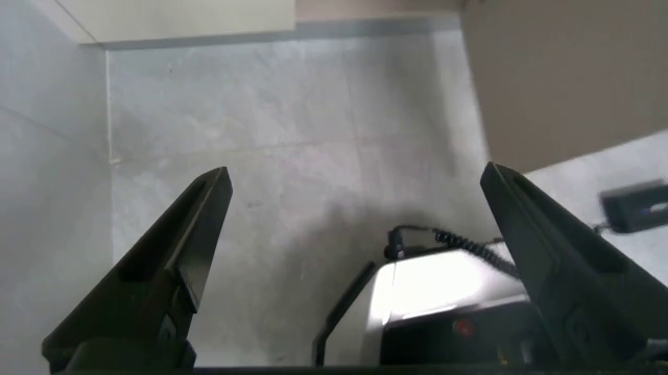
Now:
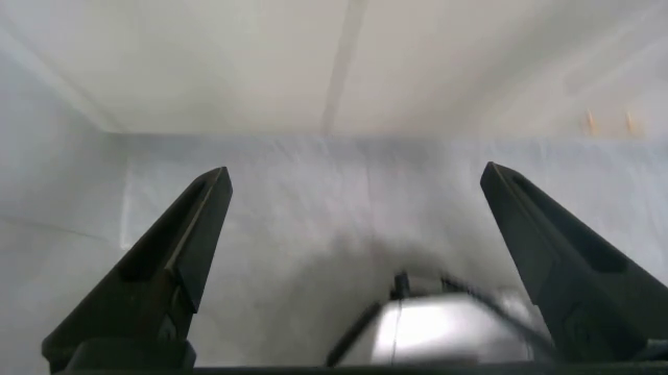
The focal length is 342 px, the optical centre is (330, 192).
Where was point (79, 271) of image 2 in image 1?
[68, 171]
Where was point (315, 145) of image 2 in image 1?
[290, 51]
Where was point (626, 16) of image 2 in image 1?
out of view
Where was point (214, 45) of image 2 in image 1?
out of view
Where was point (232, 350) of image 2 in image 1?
[227, 247]
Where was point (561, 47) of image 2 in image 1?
out of view
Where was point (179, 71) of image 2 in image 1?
out of view
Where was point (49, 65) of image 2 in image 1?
out of view
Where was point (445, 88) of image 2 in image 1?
out of view
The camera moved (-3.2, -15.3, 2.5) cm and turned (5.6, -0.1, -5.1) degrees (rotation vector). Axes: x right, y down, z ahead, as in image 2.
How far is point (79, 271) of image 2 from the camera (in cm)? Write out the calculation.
Same point in image 1: (68, 171)
Lens distortion: small
Without the rotation = (68, 171) rotated by (-5.6, 0.1, 5.1) degrees = (72, 181)
Disparity in y = 181 − 271 = -90 px
Pixels from centre = 181 − 192 = -11 px
Depth = (focal length × move down − pixels from centre × move ahead) ÷ disparity = (342 × (-15.3) − (-11) × 2.5) ÷ (-90) = (-5232.6 − (-27.5)) ÷ (-90) = -5205.1 ÷ (-90) = 57.8 cm
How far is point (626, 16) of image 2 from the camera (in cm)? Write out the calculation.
Same point in image 1: out of view, so can't triangulate
Depth ≈ 39.4 cm
